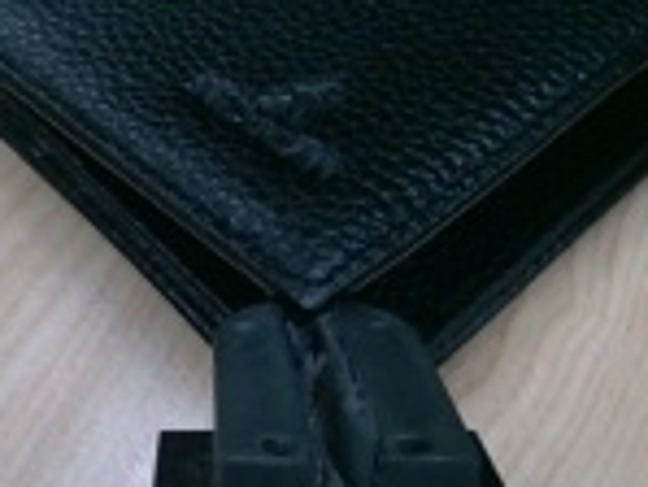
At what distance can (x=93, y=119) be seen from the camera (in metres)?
0.114

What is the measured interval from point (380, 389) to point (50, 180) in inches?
3.28

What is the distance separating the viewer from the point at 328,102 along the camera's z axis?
118 mm

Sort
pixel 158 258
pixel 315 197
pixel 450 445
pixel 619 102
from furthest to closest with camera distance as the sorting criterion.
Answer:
pixel 619 102, pixel 158 258, pixel 315 197, pixel 450 445

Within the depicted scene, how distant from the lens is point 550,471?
133mm

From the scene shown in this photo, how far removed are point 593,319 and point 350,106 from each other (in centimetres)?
5.2

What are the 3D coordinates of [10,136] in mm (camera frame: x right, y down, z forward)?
(-51, -17, 150)

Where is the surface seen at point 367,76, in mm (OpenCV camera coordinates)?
(5, -22, 131)

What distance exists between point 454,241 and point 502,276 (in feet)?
0.054

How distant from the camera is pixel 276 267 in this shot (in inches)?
3.89

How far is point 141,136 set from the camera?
111 mm

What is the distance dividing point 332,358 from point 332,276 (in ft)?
0.037

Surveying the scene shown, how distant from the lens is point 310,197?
103 mm

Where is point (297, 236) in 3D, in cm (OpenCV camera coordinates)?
(-0.3, -0.1, 10.0)

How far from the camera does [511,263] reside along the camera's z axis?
0.137 metres

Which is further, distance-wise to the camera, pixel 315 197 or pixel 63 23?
pixel 63 23

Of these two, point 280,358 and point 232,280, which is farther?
point 232,280

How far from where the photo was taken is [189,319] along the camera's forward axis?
13.6 centimetres

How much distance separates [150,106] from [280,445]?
0.053 meters

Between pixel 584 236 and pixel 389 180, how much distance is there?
0.190ft

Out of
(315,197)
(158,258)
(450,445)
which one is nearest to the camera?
(450,445)

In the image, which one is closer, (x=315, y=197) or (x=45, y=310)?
(x=315, y=197)

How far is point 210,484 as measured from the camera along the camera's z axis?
83mm
